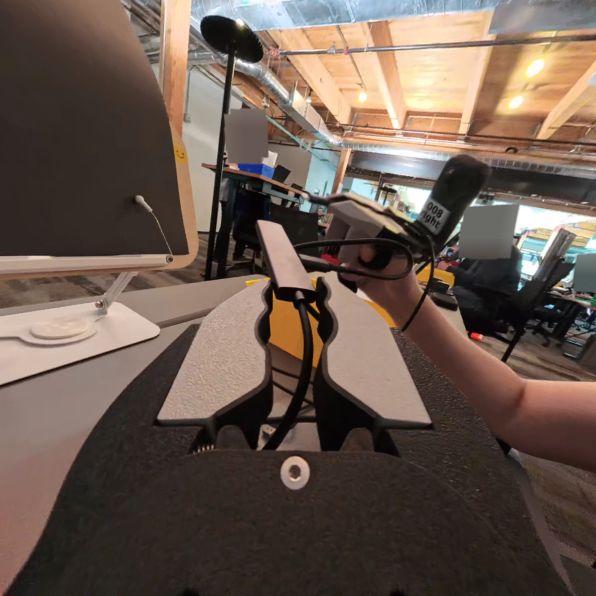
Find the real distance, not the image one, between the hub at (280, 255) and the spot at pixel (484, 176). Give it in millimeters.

about 239 mm

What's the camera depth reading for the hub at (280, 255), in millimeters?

about 150 mm

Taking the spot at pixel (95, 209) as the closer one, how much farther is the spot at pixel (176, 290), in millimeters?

about 316 mm

